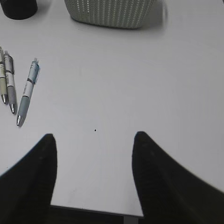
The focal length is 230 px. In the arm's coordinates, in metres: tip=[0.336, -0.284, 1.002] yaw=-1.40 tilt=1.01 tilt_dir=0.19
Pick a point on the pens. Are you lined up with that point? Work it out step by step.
Pens: pixel (28, 91)
Going straight down, the gripper lands at: (98, 212)
Offset right in the picture ≈ -0.115 m
Offset up in the picture ≈ 0.187 m
Picture right, in the arm's axes = (cos(yaw), sin(yaw)) = (cos(-1.40), sin(-1.40)) = (0.170, -0.985)
Picture up, in the arm's axes = (-sin(yaw), cos(yaw)) = (0.985, 0.170)
Move = offset right × picture right + offset up × picture up = -0.115 × (0.170, -0.985) + 0.187 × (0.985, 0.170) = (0.165, 0.145) m
Goal = tip + move = (0.336, -0.284) + (0.165, 0.145) = (0.501, -0.139) m
Length of the move = √(0.165² + 0.145²) = 0.220 m
Lined up (within 0.02 m)? 0.220 ≥ 0.02, so no
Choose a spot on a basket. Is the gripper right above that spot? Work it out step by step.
Basket: pixel (109, 11)
Going straight down, the gripper lands at: (98, 212)
Offset right in the picture ≈ 0.029 m
Offset up in the picture ≈ 0.355 m
Picture right, in the arm's axes = (cos(yaw), sin(yaw)) = (cos(-1.40), sin(-1.40)) = (0.170, -0.985)
Picture up, in the arm's axes = (-sin(yaw), cos(yaw)) = (0.985, 0.170)
Move = offset right × picture right + offset up × picture up = 0.029 × (0.170, -0.985) + 0.355 × (0.985, 0.170) = (0.355, 0.032) m
Goal = tip + move = (0.336, -0.284) + (0.355, 0.032) = (0.691, -0.252) m
Length of the move = √(0.355² + 0.032²) = 0.356 m
Lined up (within 0.02 m)? 0.356 ≥ 0.02, so no
